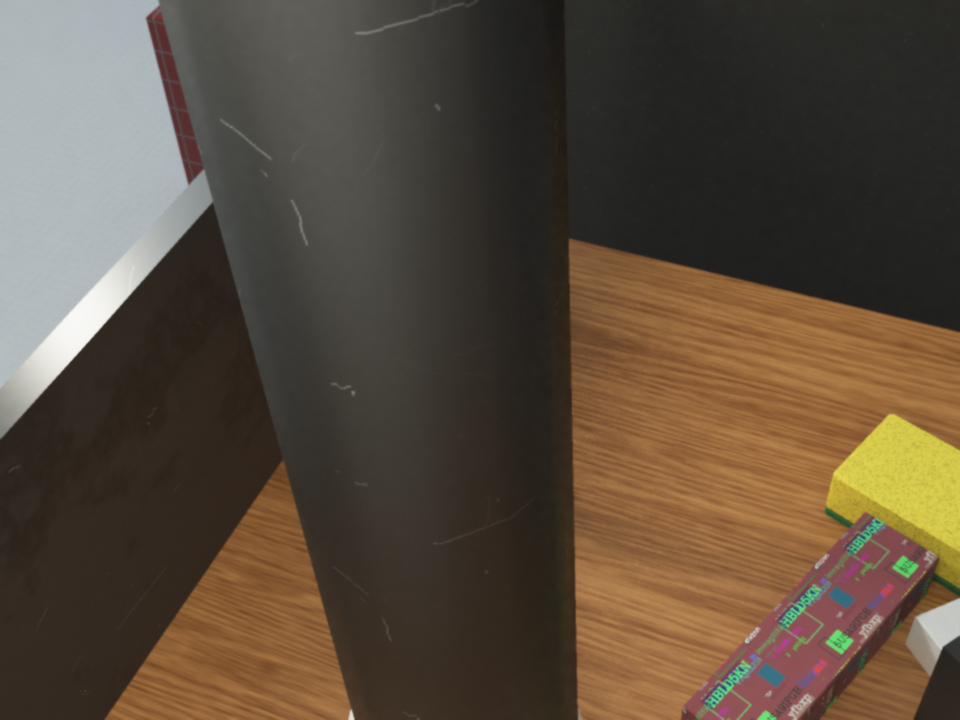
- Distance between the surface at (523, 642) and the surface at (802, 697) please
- 33.1 cm.
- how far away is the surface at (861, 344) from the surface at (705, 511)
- 19.3 cm.
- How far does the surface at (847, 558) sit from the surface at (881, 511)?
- 4.7 cm.
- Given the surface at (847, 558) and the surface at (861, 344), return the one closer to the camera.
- The surface at (847, 558).
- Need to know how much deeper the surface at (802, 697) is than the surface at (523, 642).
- 27.8 cm.
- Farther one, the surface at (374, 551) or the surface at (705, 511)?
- The surface at (705, 511).
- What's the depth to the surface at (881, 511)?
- 75.8 cm.
